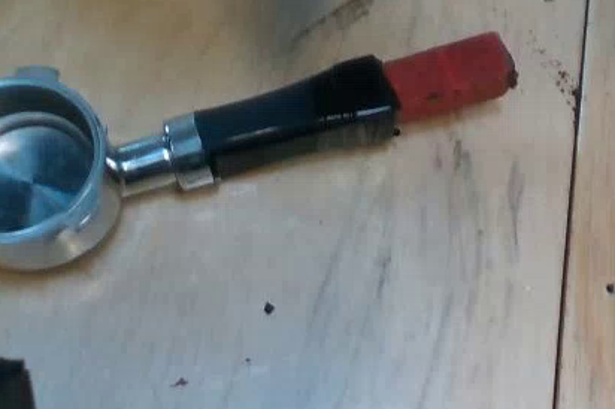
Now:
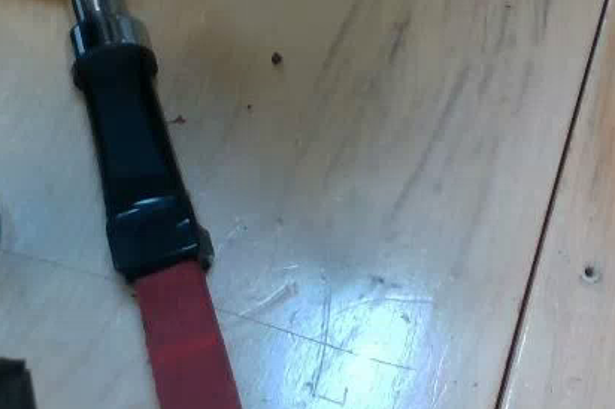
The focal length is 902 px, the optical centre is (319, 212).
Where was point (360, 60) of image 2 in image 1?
[349, 300]
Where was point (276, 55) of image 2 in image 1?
[268, 306]
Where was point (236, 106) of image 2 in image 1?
[235, 361]
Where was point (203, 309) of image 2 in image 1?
out of view
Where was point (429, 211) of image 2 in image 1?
out of view
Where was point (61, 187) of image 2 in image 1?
out of view
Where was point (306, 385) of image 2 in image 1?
out of view
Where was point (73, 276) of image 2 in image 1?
out of view
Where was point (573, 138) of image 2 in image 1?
[563, 353]
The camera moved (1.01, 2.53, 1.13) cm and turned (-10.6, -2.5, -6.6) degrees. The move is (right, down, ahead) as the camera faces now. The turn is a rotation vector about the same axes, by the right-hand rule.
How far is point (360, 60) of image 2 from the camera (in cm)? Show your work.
Same point in image 1: (349, 300)
Lens distortion: small
With the camera's turn undone = (349, 300) rotated by (10.6, 2.5, 6.6) degrees = (388, 138)
Parallax in y = 138 - 60 = 78 px
Pixels from centre = 138 - 212 = -74 px
Depth = (focal length * move down - pixels from centre * move ahead) / parallax = (902 * 2.53 - (-74) * 1.13) / 78 = (2282.06 - (-83.62)) / 78 = 2365.68 / 78 = 30.3 cm
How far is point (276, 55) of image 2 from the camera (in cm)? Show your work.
Same point in image 1: (268, 306)
Lens distortion: small
With the camera's turn undone = (268, 306) rotated by (10.6, 2.5, 6.6) degrees = (307, 135)
Parallax in y = 135 - 55 = 80 px
Pixels from centre = 135 - 212 = -77 px
Depth = (focal length * move down - pixels from centre * move ahead) / parallax = (902 * 2.53 - (-77) * 1.13) / 80 = (2282.06 - (-87.01)) / 80 = 2369.07 / 80 = 29.6 cm
